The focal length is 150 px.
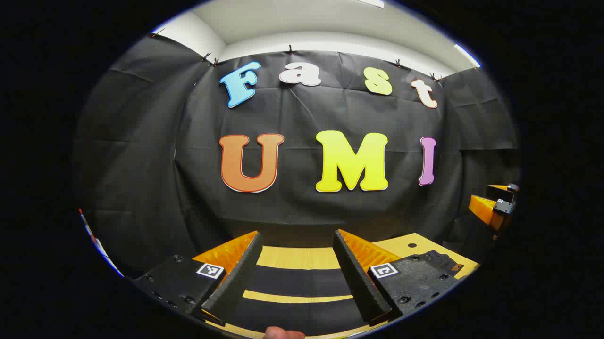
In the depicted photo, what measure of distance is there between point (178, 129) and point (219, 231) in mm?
668

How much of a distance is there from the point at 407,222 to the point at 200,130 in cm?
129.7

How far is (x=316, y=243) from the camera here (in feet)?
2.231

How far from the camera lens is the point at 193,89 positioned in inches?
24.71

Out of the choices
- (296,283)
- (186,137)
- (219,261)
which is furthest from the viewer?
(186,137)

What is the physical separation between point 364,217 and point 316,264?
0.344m

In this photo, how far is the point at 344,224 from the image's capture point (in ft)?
2.181

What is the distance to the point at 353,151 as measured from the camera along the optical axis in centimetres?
66.7

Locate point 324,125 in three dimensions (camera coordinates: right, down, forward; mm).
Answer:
(106, -246, 668)

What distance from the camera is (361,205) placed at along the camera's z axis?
26.08 inches

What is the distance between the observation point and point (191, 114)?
621 mm

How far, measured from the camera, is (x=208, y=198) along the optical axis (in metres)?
0.633

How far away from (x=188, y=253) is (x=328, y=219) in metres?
0.800

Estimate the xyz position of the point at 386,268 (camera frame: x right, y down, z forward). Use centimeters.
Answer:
(4.9, 6.4, 6.0)

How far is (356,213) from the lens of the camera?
2.173 feet

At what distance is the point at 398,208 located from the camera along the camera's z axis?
2.222 ft

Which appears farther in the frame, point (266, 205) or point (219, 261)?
point (266, 205)

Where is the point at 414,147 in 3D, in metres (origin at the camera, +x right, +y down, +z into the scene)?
(0.647, -0.163, 0.684)

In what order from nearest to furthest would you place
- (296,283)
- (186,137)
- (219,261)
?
(219,261) → (296,283) → (186,137)

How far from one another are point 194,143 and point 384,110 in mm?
1037

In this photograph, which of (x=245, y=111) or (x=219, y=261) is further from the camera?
(x=245, y=111)

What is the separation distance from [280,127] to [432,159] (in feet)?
2.975
